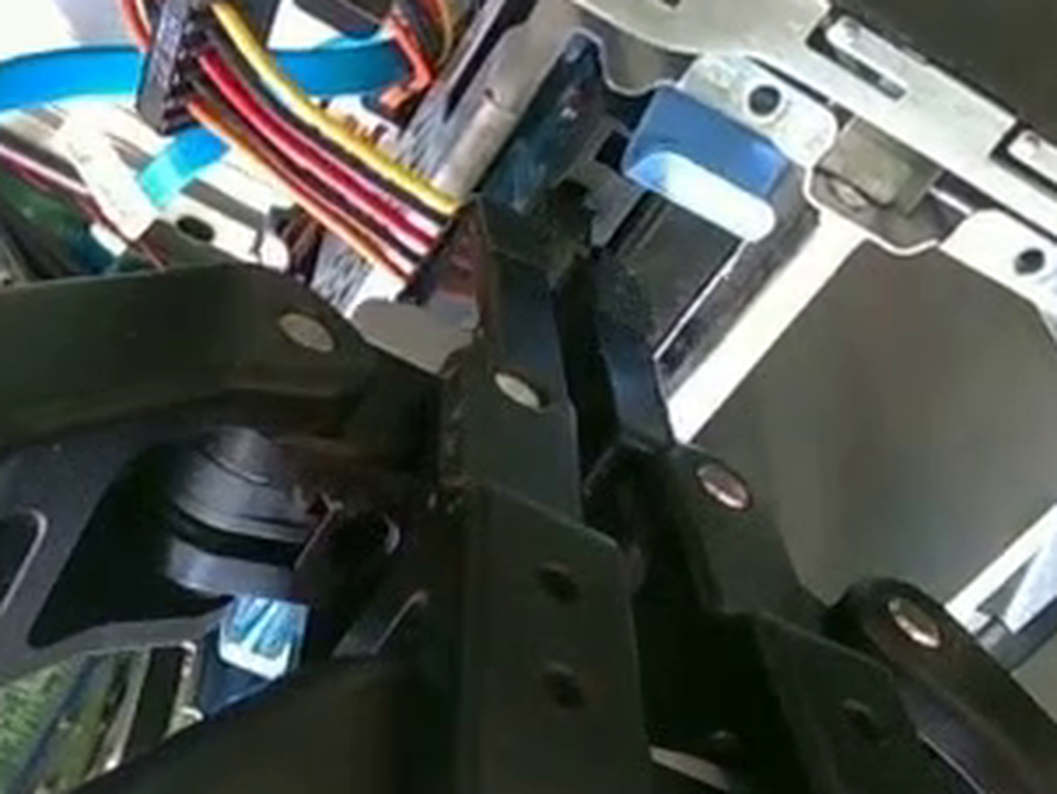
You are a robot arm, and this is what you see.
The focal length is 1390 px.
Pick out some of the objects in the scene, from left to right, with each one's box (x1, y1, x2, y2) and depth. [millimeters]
1. blue flat cable: [136, 126, 228, 210], 249 mm
2. blue plastic latch: [623, 87, 788, 241], 144 mm

